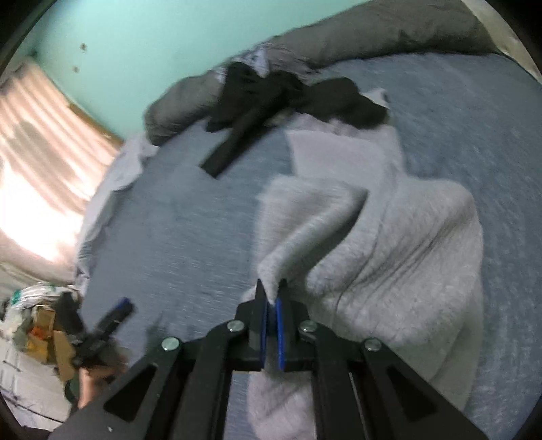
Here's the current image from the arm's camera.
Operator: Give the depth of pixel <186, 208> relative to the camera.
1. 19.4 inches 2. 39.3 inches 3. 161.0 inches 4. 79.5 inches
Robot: 1.
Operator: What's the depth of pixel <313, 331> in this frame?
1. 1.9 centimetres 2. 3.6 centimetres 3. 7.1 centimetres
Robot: 3.
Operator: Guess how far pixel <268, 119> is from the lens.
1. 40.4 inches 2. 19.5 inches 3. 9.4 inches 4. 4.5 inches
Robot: 2.
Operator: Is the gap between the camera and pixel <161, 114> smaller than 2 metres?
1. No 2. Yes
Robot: 2.
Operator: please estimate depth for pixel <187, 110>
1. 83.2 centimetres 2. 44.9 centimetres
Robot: 1.
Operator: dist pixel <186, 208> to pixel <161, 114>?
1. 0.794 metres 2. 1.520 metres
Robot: 1.
